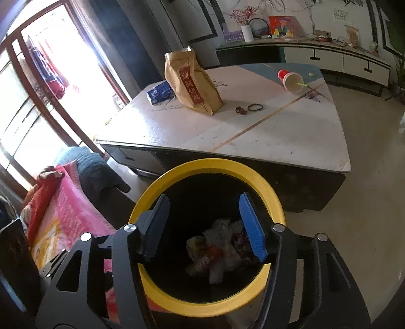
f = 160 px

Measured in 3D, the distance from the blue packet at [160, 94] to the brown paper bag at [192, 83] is 42.5 centimetres.
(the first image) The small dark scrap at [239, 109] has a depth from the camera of 49.2 centimetres.
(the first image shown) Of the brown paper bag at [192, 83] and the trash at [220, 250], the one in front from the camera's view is the trash.
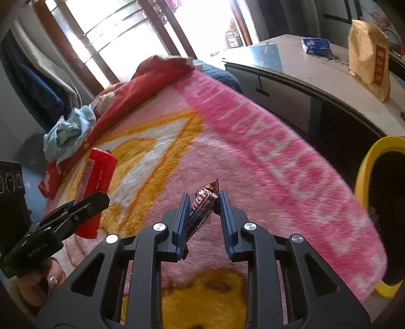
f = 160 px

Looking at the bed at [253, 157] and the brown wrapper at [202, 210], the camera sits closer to the brown wrapper.
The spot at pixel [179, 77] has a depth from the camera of 40.4 centimetres.
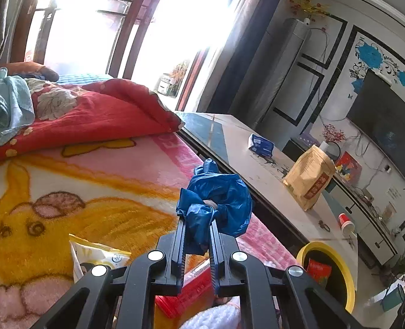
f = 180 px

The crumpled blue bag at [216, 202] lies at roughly 13.6 centimetres from the camera.
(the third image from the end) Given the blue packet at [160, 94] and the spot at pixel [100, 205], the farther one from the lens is the blue packet at [160, 94].
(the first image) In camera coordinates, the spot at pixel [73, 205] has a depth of 29.8 centimetres.
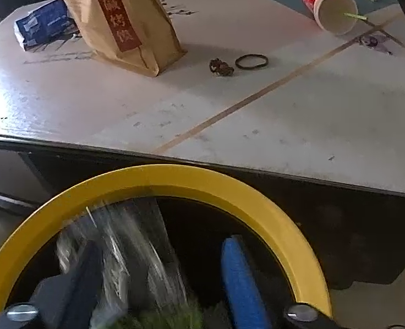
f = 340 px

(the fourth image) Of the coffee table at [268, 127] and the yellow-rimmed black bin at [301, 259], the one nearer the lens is the yellow-rimmed black bin.
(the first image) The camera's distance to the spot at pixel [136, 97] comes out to 112.0 centimetres.
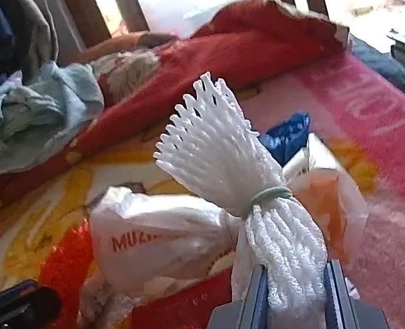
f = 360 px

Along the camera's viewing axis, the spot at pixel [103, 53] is 125.2 centimetres out.
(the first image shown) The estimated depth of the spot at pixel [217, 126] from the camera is 48.4 centimetres.
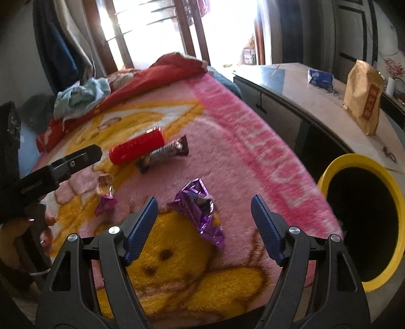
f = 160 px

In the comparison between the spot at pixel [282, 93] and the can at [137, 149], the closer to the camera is the can at [137, 149].
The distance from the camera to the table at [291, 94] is 57.5 centimetres.
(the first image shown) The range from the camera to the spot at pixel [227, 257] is 34.2 centimetres.
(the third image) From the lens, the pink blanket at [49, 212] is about 17.5 centimetres away.
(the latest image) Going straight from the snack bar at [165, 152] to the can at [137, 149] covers 4.9 centimetres.
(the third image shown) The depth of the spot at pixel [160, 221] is 25.2 centimetres.
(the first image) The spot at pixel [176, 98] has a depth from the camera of 75.6 centimetres.
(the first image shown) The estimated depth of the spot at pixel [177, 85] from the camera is 51.4 centimetres.
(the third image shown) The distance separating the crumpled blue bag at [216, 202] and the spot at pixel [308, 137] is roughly 229.7 centimetres.
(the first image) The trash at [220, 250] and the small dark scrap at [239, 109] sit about 43.2 centimetres from each other.
